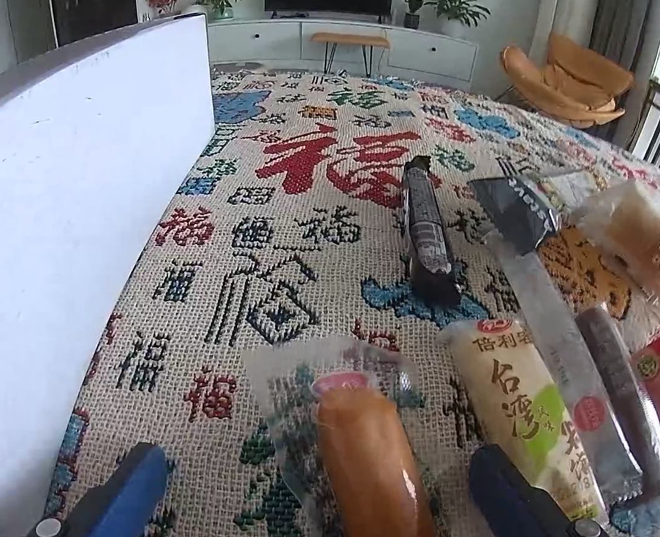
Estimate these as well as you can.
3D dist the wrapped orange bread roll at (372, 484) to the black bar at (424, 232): 10.6 centimetres
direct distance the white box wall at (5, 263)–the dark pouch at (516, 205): 20.3 centimetres
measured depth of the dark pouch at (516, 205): 16.8 centimetres
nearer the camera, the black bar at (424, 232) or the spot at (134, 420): the spot at (134, 420)
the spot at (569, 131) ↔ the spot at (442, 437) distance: 49.2 centimetres
